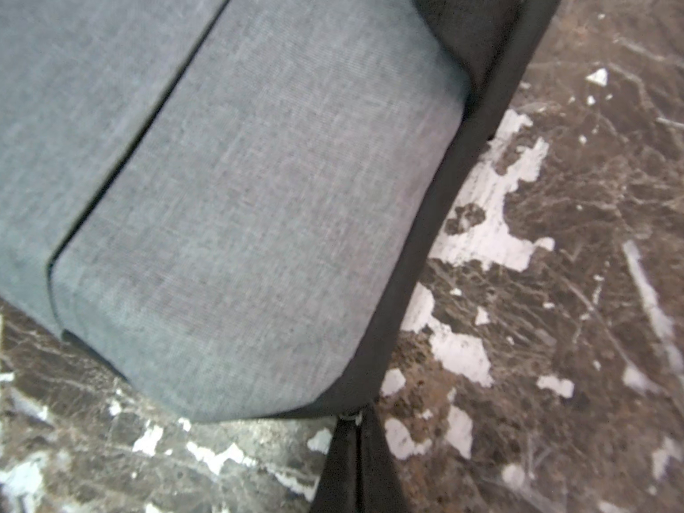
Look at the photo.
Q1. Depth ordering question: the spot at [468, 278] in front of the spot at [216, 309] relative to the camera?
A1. no

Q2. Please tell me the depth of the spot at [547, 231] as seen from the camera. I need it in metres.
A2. 0.101 m

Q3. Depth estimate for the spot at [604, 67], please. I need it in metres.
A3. 0.105 m

